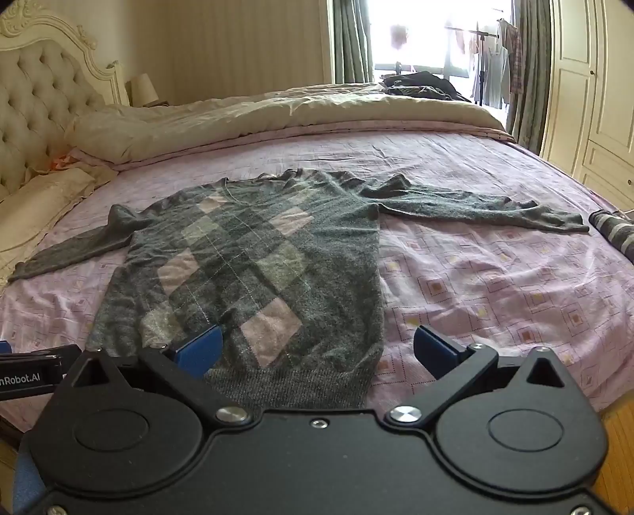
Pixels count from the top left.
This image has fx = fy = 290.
<question>Let me know whether the point at 394,141 is farther from the camera than 60 cm. Reply YES or NO.</question>
<answer>YES.</answer>
<question>How far off is the point at 432,355 from whoever took this picture in cm? Leave out the unit.</question>
<answer>10.9</answer>
<question>From where the camera stands, is the point at 210,167 or the point at 79,277 closer?</question>
<answer>point at 79,277</answer>
<question>Work out how far the point at 275,33 is from the camera's viewpoint. I need it in cm. Leave out the unit.</question>
<answer>180.9</answer>
<question>What distance separates the point at 394,141 from the point at 210,167 in cm? Leave out the unit.</question>
<answer>51.3</answer>
